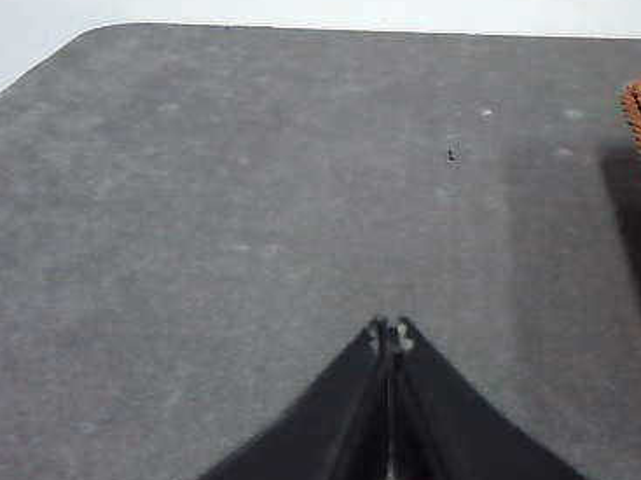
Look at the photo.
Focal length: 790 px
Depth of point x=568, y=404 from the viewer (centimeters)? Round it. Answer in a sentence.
Relative to the camera, point x=568, y=404 sits at a depth of 31 centimeters.
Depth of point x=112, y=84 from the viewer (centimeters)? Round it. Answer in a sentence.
Relative to the camera, point x=112, y=84 sits at a depth of 63 centimeters.
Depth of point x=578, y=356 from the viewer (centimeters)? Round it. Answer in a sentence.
Relative to the camera, point x=578, y=356 sits at a depth of 33 centimeters.
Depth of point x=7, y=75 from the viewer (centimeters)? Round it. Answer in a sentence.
Relative to the camera, point x=7, y=75 sits at a depth of 80 centimeters.
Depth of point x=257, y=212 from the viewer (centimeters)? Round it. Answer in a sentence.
Relative to the camera, point x=257, y=212 sits at a depth of 45 centimeters.
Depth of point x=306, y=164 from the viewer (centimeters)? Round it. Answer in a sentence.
Relative to the camera, point x=306, y=164 sits at a depth of 49 centimeters.
